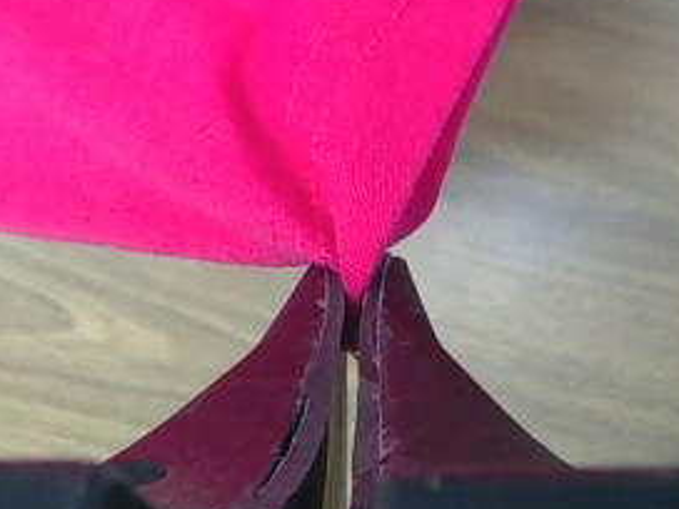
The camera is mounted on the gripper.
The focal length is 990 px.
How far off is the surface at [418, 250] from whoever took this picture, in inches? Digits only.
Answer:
10.1
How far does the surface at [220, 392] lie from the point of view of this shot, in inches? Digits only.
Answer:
3.8
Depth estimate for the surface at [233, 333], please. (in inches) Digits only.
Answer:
10.9
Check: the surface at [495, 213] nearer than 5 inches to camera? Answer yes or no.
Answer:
No
